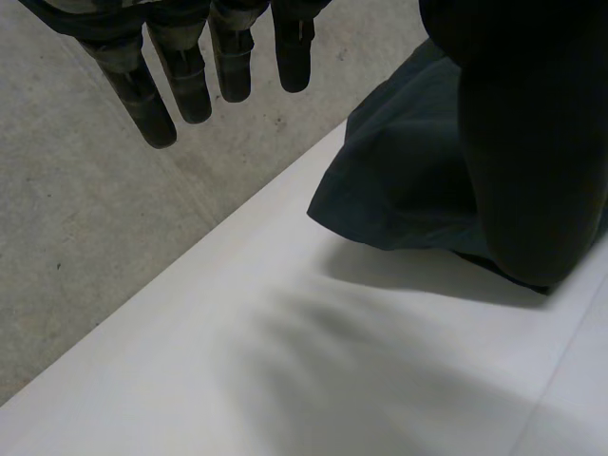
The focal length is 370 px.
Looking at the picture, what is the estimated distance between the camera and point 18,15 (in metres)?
0.477

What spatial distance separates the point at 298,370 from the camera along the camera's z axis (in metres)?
0.239

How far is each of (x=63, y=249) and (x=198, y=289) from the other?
0.229 meters

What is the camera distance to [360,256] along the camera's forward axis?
1.012 ft

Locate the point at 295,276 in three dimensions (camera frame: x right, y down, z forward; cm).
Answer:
(-0.8, 4.1, 33.6)

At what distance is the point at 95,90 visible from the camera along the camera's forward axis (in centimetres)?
52.6

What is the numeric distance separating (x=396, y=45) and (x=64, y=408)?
87.3 cm

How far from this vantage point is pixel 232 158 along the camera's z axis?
0.639 meters

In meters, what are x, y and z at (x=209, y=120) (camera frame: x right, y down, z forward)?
(-0.158, -0.183, 0.615)

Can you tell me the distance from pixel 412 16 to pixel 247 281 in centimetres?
78.2

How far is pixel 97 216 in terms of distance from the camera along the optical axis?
536 millimetres

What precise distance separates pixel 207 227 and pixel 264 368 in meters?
0.402

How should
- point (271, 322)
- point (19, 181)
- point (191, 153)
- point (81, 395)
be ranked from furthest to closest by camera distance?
point (191, 153) → point (19, 181) → point (81, 395) → point (271, 322)

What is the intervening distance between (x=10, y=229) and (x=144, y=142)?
210 millimetres

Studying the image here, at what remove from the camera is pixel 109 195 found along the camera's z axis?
0.543 m

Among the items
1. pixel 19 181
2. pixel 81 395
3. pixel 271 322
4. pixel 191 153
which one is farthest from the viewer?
pixel 191 153

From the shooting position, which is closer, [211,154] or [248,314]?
[248,314]

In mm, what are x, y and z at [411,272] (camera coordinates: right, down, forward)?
(74, 29, 260)

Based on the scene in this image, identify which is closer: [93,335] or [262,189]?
[93,335]

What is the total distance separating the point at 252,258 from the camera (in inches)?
16.60

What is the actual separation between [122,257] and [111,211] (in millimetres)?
71

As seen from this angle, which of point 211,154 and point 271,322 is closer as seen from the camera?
point 271,322

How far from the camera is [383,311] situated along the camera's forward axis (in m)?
0.244
